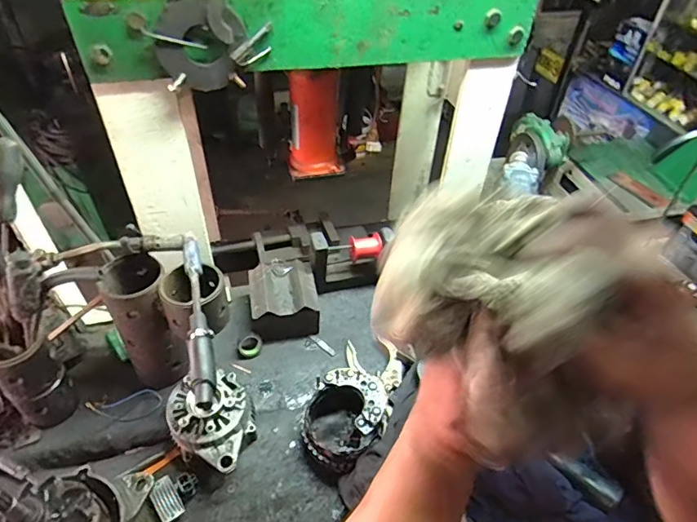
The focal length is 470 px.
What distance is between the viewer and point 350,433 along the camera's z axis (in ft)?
2.15

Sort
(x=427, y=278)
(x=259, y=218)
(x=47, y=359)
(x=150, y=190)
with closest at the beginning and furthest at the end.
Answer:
(x=427, y=278)
(x=47, y=359)
(x=150, y=190)
(x=259, y=218)

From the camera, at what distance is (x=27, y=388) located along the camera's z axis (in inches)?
25.90

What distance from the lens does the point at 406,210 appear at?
1517mm

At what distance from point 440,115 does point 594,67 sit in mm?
1038

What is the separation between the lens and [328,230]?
126.2 centimetres

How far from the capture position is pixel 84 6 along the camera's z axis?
65.2cm

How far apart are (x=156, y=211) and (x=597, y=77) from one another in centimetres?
175.9

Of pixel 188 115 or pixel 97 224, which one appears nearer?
pixel 188 115

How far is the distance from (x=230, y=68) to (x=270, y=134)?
33.7 cm

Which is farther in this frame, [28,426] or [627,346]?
[28,426]

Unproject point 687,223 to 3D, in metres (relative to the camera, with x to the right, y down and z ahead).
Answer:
(0.718, -0.080, 0.986)

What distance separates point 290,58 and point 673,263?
0.94 meters

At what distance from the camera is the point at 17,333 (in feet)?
2.13

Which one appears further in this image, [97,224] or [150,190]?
[97,224]

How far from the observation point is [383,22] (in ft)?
2.53

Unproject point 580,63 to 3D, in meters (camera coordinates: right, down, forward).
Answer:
(0.947, -0.807, 1.901)

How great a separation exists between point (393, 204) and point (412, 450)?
1269mm

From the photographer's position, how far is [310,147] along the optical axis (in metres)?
1.07

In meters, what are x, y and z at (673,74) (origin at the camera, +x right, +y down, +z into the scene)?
(1.126, -0.645, 1.612)

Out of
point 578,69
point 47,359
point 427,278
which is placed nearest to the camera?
point 427,278

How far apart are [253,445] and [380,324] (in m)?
0.56

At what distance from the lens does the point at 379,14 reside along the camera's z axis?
2.493 ft
